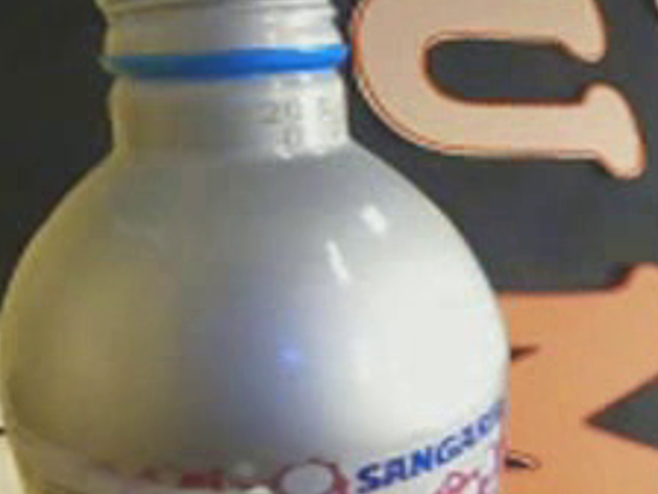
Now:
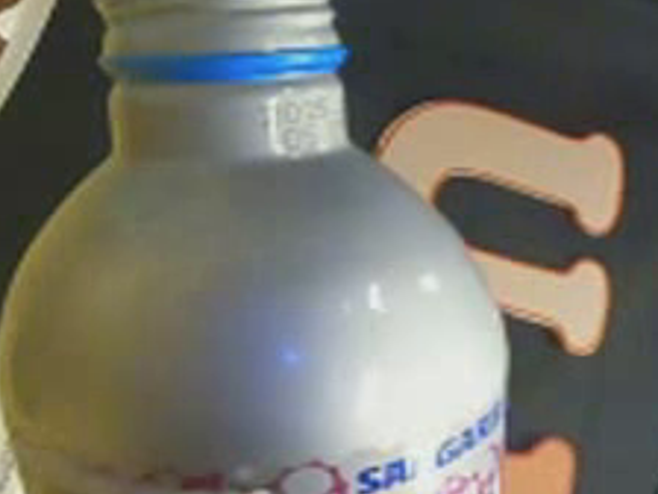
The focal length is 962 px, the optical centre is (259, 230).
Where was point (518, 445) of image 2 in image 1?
[608, 282]
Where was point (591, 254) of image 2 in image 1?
[598, 79]
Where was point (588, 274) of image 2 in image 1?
[605, 99]
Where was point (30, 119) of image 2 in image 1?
[14, 108]
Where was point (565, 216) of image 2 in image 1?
[557, 51]
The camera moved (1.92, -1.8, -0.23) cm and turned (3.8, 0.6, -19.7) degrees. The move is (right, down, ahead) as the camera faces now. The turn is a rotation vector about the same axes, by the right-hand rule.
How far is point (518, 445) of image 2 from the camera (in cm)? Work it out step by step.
Same point in image 1: (608, 282)
Lens distortion: too large to triangulate
Estimated depth ≈ 92.8 cm
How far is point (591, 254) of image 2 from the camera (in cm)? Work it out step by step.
Same point in image 1: (598, 79)
Lens distortion: too large to triangulate
Estimated depth ≈ 100.4 cm
